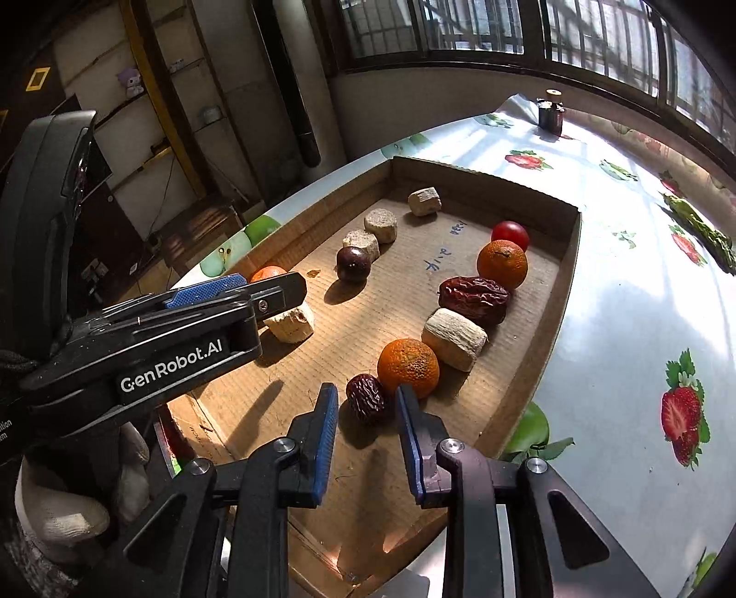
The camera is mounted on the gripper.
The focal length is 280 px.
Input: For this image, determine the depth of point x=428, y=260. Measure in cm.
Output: Somewhere near 21 cm.
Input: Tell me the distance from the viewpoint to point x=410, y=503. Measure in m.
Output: 0.12 m from the camera.
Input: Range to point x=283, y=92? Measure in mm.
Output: Estimated at 1277 mm.
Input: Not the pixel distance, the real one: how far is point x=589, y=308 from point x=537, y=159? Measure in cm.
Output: About 29 cm, straight-line.
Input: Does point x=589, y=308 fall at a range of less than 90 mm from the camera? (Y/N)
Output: N
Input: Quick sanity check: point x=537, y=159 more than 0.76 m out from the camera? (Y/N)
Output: N
